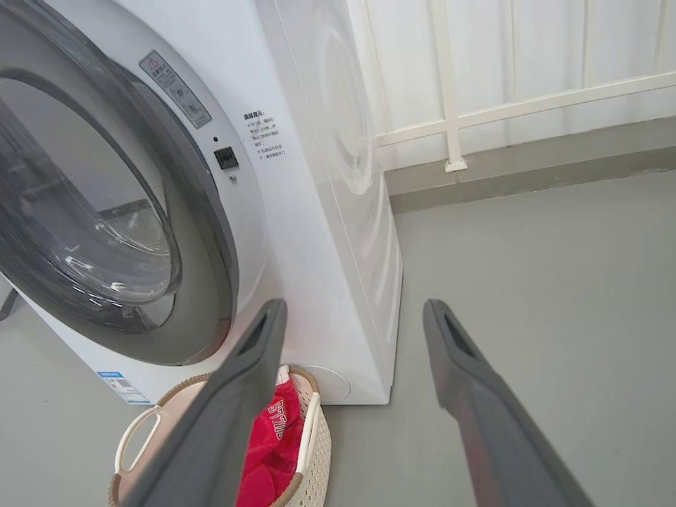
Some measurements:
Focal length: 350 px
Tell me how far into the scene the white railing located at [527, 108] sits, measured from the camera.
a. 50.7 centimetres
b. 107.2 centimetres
b. 107.2 centimetres
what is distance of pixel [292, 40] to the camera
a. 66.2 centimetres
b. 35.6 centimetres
b. 35.6 centimetres
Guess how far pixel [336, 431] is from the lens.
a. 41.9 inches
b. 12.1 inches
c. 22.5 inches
c. 22.5 inches
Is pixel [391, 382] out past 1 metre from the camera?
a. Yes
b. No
b. No
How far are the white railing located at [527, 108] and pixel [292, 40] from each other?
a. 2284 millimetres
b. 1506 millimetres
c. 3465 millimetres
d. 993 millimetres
d. 993 millimetres
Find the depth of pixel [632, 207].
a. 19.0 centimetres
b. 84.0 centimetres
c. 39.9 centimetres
b. 84.0 centimetres
